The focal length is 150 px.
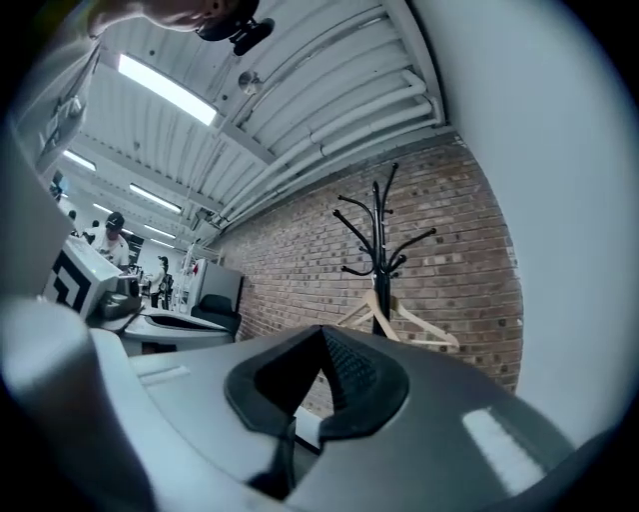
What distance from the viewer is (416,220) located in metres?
0.832

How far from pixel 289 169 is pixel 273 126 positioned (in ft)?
1.697

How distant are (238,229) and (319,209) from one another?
203.9 cm

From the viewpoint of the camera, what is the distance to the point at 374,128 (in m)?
0.917

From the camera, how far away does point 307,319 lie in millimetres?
1097

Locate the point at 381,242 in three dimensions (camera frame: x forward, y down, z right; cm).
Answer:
(49.1, -3.4, 19.9)

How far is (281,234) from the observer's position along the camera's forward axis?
166.0 cm

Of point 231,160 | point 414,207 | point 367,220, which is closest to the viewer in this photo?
point 414,207

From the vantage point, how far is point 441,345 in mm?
561

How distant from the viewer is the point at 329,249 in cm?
117.1

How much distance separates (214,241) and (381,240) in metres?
4.728

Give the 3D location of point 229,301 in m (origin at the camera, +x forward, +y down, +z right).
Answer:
(1.294, 0.475, -0.909)

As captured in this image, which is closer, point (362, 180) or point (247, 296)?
point (362, 180)

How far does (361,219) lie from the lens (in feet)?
3.536

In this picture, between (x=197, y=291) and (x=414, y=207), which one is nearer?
(x=414, y=207)

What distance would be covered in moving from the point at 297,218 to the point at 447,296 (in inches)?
56.41

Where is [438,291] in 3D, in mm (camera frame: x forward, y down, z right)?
(654, 200, 596)

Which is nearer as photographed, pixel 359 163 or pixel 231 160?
pixel 359 163

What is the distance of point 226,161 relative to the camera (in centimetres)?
169.7

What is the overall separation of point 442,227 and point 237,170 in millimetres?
2481

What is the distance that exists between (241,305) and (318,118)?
7.577 feet

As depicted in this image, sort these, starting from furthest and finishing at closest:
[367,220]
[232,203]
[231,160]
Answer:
[232,203] > [231,160] > [367,220]

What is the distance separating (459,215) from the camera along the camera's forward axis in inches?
26.58
